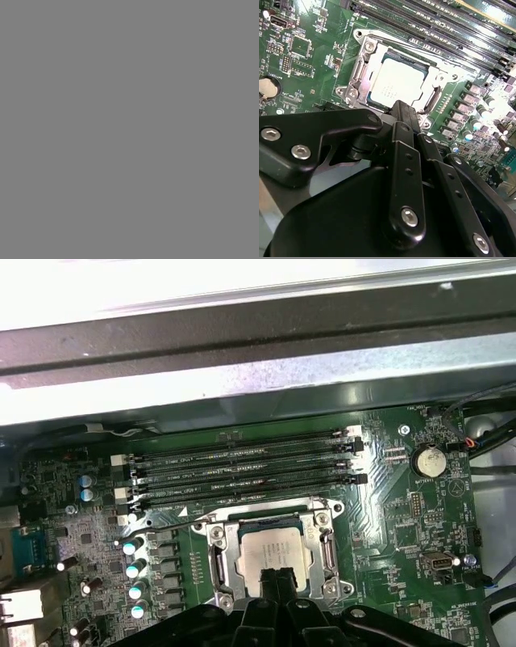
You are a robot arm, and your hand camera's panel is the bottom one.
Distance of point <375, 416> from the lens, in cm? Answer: 21.8
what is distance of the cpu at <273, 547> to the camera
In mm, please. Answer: 207
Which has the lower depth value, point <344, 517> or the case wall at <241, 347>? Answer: case wall at <241, 347>
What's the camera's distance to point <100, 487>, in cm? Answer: 21.2
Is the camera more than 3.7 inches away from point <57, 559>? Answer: yes
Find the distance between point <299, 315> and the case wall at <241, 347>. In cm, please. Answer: 1.3
